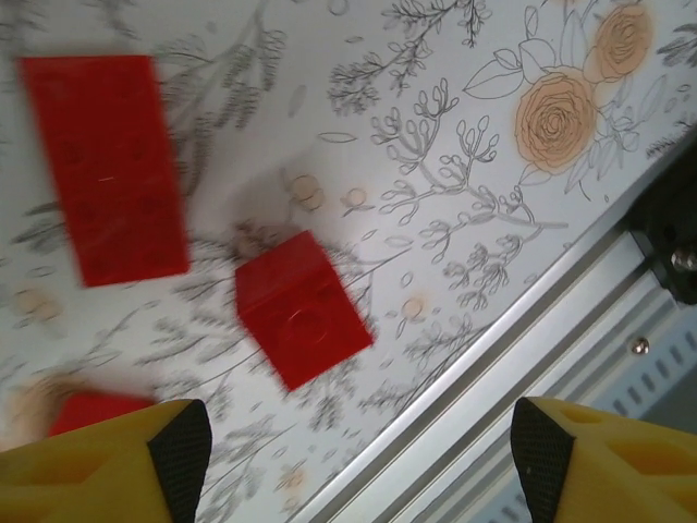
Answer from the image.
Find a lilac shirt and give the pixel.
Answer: Lilac shirt not visible.
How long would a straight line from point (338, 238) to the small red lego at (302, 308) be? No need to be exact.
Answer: 47 millimetres.
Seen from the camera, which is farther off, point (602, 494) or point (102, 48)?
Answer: Point (102, 48).
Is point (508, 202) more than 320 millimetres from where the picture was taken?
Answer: No.
